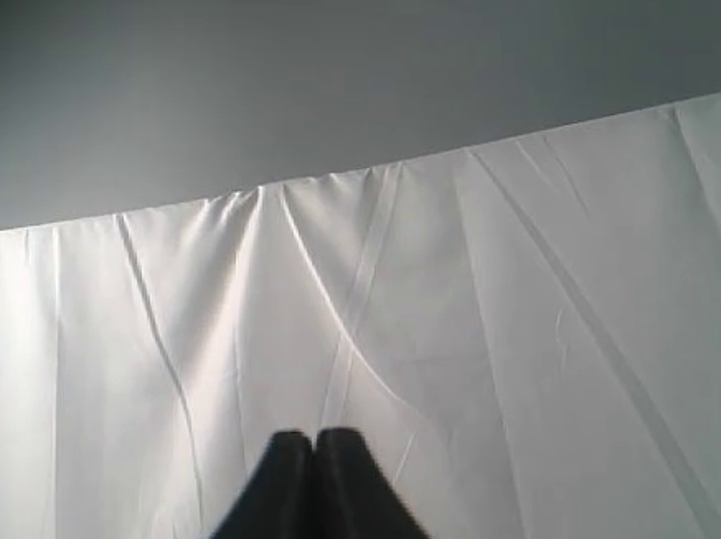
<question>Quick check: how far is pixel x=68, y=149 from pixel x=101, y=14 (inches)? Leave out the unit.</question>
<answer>11.2</answer>
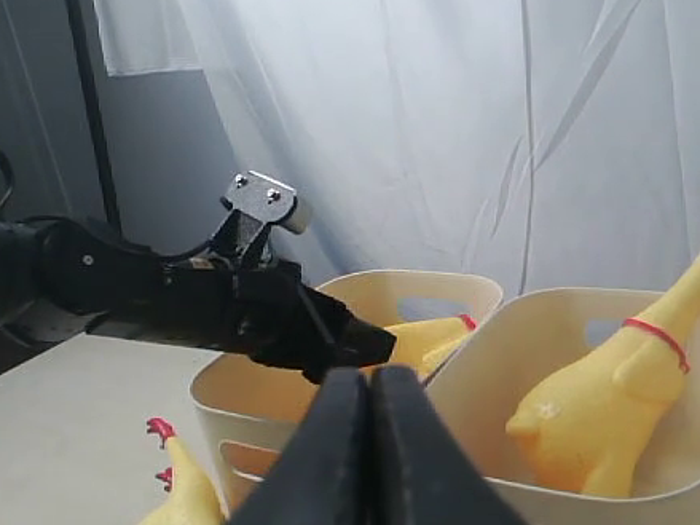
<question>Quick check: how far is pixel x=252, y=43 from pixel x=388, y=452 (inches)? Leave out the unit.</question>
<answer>38.1</answer>
